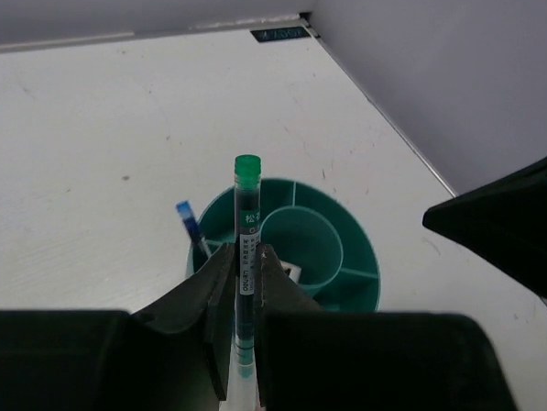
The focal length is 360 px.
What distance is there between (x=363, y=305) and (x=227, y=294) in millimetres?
211

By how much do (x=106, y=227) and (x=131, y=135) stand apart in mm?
120

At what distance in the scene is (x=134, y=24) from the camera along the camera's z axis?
1.695 feet

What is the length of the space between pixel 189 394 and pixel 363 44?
65.9 centimetres

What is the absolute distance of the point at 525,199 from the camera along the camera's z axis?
0.604 ft

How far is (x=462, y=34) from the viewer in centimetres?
48.9

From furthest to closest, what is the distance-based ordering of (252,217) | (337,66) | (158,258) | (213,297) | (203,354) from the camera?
(337,66)
(158,258)
(252,217)
(213,297)
(203,354)

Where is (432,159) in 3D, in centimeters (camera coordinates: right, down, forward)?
(25.0, -7.3, 57.7)

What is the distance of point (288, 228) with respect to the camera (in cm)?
28.8

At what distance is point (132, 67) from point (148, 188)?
192mm

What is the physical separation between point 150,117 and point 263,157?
144 mm

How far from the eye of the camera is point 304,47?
0.60 m

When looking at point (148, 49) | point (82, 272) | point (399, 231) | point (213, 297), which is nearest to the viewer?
point (213, 297)

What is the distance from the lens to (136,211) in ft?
1.17

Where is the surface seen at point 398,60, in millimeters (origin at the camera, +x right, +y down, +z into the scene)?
(197, -230, 577)

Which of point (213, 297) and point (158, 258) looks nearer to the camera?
point (213, 297)

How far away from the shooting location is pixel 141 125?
16.42 inches

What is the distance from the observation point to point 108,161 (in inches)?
14.91

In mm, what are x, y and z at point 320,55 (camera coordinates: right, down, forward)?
(77, -248, 601)

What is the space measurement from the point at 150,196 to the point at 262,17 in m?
0.42

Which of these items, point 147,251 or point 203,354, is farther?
point 147,251

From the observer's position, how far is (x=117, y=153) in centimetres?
38.7

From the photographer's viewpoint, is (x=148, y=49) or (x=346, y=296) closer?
(x=346, y=296)
